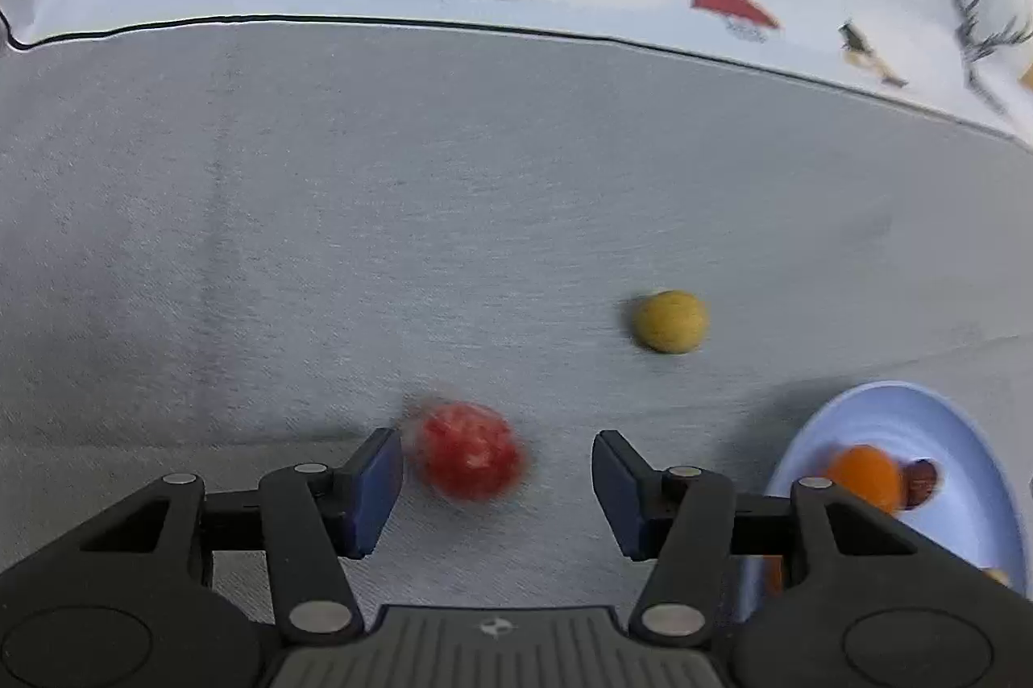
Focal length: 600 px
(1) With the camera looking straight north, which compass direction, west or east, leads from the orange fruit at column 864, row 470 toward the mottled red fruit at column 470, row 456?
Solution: West
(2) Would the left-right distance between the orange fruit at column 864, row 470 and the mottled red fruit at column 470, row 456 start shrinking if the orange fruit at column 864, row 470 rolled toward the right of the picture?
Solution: No
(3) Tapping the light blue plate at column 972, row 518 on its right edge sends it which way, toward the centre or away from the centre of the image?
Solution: Toward the centre
